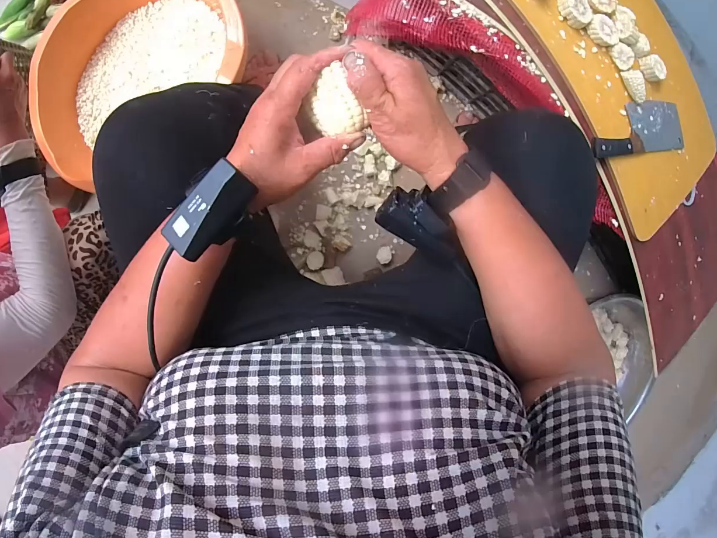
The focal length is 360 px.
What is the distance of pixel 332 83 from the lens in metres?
0.24

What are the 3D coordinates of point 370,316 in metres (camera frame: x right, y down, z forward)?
(0.011, 0.044, 0.333)

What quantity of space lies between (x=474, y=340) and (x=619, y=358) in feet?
3.03

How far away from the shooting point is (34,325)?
257 millimetres

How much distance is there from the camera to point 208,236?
223 mm

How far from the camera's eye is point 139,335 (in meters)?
0.24

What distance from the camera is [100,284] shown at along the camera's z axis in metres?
0.35

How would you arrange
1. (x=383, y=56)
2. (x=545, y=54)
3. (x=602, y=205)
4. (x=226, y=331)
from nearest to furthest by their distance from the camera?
(x=383, y=56) → (x=226, y=331) → (x=545, y=54) → (x=602, y=205)

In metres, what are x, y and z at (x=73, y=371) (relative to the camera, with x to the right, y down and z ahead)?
(-0.248, 0.091, 0.232)

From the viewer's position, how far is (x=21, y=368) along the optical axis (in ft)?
0.80

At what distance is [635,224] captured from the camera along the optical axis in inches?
20.00

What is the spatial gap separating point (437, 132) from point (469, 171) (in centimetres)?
3.7

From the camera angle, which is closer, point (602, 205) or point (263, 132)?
point (263, 132)

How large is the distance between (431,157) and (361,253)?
1.736 feet

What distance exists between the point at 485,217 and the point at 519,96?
387 millimetres

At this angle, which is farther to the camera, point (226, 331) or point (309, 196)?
point (309, 196)

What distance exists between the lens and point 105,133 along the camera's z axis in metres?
0.26

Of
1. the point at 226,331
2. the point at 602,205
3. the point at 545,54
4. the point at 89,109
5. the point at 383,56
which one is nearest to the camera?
the point at 383,56

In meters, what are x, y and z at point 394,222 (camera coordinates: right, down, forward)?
(0.030, -0.037, 0.287)

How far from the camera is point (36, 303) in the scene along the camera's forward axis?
0.27 m

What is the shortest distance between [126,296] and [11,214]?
207 millimetres

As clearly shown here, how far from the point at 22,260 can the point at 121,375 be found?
7.90 inches

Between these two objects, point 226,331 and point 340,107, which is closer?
point 340,107
